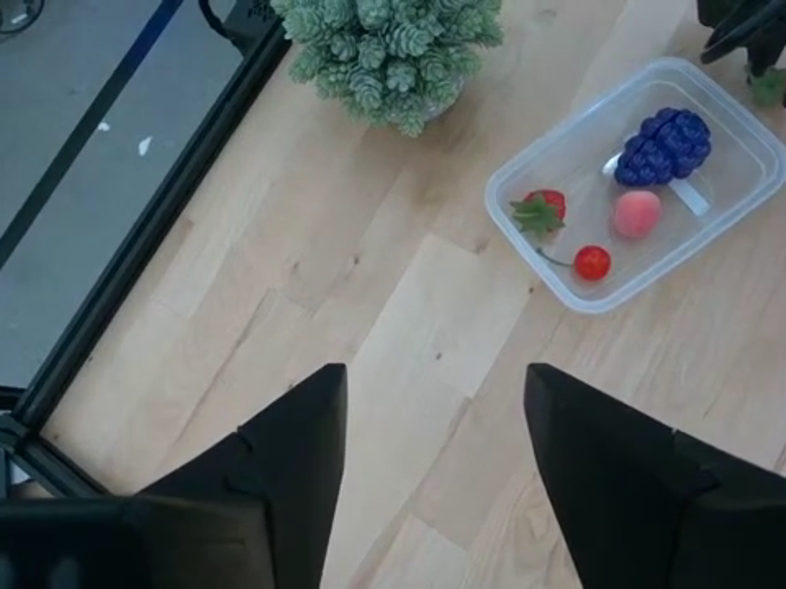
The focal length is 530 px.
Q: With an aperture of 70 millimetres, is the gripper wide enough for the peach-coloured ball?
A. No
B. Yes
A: B
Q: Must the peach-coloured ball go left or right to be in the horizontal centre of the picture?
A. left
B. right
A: A
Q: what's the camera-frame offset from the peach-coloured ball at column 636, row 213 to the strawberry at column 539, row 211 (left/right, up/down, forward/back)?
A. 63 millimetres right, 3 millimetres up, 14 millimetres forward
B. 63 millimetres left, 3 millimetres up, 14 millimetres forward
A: B
